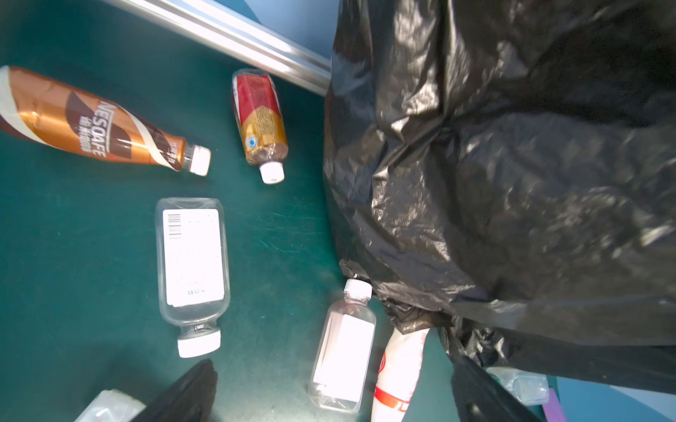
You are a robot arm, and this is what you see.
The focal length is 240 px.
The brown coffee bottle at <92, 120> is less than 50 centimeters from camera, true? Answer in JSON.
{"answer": true}

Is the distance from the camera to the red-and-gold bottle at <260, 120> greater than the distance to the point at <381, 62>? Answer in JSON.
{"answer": true}

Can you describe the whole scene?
Several plastic bottles lie scattered on a dark green surface, including a brown one, a red-and-gold one and clear ones with white labels. A large sheet or bag of black plastic covers much of the right side. Dark gripper tips show at the bottom edge.

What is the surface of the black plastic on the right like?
Shiny and wrinkled

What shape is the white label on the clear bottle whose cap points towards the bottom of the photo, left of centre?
Rectangular with rounded corners

